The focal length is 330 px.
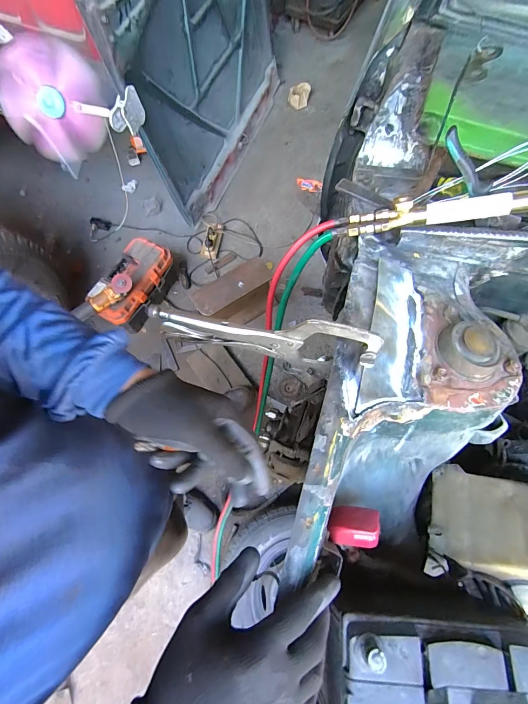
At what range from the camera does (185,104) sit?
1394 mm

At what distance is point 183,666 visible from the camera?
265 millimetres

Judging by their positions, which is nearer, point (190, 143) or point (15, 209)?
point (190, 143)

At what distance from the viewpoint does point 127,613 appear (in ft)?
3.97

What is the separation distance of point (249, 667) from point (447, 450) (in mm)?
352

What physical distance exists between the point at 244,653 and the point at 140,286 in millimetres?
1335

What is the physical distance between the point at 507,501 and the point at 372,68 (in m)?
0.76

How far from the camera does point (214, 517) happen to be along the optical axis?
1253 mm

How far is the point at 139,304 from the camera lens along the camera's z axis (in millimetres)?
1404

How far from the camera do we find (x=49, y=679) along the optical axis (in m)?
0.26

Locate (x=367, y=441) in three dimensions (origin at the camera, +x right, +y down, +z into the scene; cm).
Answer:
(13.7, 11.8, 43.9)

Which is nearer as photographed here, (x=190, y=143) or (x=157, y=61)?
(x=157, y=61)

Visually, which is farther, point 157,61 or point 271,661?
point 157,61

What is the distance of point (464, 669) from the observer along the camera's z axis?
0.32 metres

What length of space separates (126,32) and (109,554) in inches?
55.94

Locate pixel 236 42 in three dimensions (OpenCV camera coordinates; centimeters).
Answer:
(-13.8, -153.8, 165.5)

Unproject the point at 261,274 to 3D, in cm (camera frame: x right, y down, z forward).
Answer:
(-1.0, -30.6, 131.3)

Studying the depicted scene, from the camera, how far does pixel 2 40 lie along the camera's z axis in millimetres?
1067

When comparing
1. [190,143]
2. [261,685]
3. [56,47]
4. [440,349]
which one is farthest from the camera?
[190,143]

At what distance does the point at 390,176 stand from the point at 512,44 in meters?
0.22

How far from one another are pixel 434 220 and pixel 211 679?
57.1cm

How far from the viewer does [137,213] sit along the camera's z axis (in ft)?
5.70

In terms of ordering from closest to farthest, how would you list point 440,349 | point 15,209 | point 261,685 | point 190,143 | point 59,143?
point 261,685
point 440,349
point 59,143
point 190,143
point 15,209
